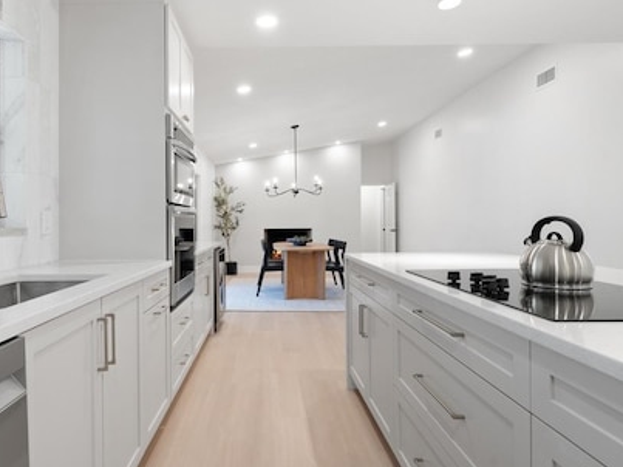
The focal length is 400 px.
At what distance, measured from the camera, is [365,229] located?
10.2 m

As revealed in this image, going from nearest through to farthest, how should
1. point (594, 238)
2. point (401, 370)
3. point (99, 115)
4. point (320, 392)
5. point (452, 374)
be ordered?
point (452, 374), point (401, 370), point (99, 115), point (320, 392), point (594, 238)

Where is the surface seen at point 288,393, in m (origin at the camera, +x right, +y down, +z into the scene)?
(-0.17, 1.06, 2.71)

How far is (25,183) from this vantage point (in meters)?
1.90

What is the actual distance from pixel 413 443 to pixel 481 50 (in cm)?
420

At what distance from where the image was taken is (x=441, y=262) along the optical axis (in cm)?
229

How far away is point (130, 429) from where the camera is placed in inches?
61.9

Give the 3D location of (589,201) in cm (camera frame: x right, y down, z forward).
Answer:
(238, -28, 380)

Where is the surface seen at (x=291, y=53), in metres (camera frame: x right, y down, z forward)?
(-0.22, -1.76, 3.92)

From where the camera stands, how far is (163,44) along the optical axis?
2315 mm

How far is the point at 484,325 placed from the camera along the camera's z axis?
3.67 feet

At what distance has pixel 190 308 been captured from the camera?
9.47 feet

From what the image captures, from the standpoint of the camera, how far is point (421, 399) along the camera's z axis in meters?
1.54

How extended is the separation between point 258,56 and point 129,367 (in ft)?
10.6

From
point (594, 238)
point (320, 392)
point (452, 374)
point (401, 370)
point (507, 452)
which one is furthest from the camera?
point (594, 238)

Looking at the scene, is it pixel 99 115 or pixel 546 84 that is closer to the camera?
pixel 99 115

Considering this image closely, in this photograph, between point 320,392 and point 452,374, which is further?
point 320,392

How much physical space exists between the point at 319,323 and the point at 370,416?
2.25m

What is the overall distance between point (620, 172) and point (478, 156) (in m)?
2.13

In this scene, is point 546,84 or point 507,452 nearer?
point 507,452

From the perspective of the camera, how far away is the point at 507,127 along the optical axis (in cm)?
493

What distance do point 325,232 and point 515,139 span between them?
5246mm

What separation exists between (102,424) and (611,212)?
399cm
